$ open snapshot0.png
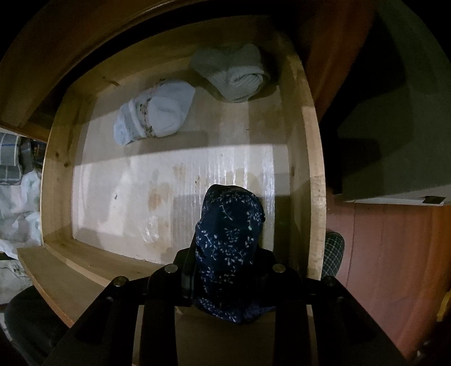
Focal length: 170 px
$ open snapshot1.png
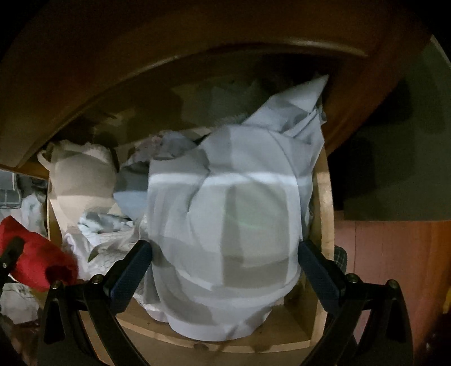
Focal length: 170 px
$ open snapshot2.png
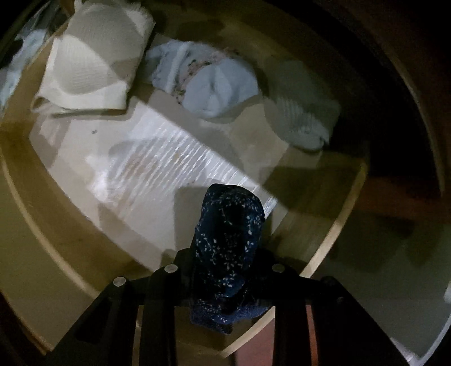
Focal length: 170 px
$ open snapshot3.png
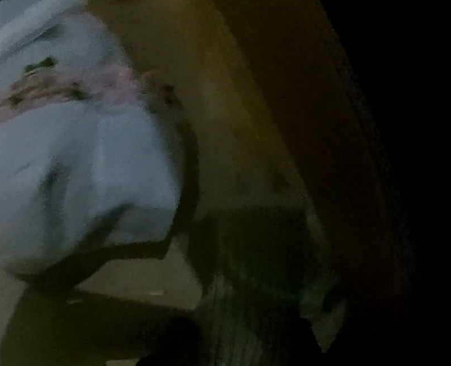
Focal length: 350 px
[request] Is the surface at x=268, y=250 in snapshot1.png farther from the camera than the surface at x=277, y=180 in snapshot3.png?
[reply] No
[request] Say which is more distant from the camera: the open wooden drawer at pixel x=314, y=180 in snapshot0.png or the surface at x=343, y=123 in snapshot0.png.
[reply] surface at x=343, y=123 in snapshot0.png
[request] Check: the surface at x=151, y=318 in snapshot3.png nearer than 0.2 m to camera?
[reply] Yes
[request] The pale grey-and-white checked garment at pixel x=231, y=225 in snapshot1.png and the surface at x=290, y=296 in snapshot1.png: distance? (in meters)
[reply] 0.123
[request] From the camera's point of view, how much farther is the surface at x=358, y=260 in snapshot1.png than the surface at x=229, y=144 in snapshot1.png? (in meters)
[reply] 0.260
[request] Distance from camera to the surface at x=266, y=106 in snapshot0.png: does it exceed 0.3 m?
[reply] No
